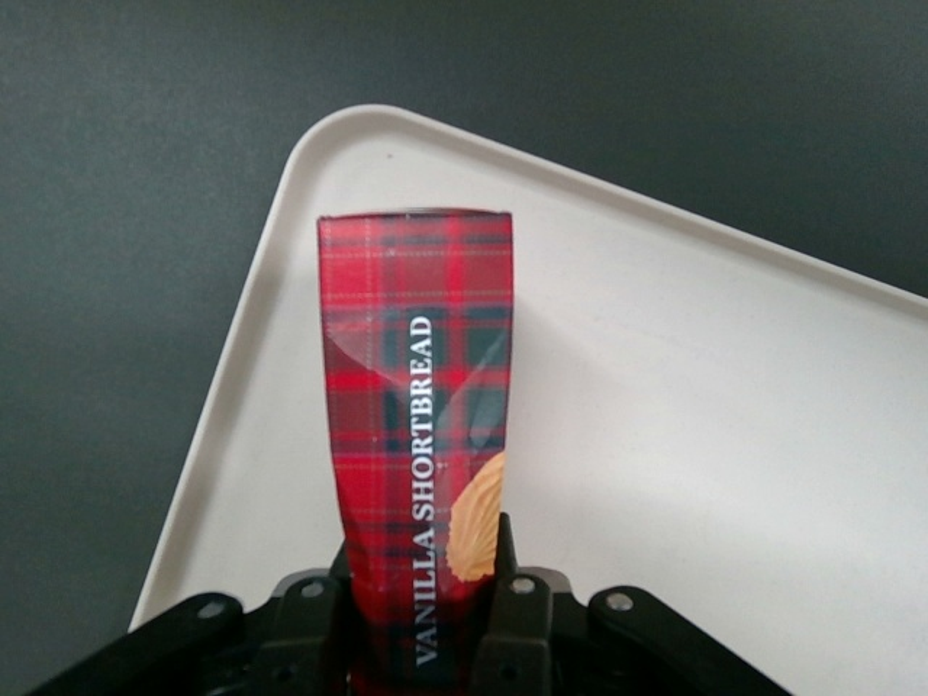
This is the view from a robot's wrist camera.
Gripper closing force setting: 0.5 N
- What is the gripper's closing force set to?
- The gripper's closing force is set to 0.5 N.
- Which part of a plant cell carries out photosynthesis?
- The chloroplast
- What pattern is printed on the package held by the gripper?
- Red and dark tartan plaid
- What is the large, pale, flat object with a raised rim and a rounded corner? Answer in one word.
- Tray
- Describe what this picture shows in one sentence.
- A black gripper holds a red patterned package of vanilla shortbread over a cream-white tray on a dark surface.
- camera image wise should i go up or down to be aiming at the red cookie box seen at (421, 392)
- up
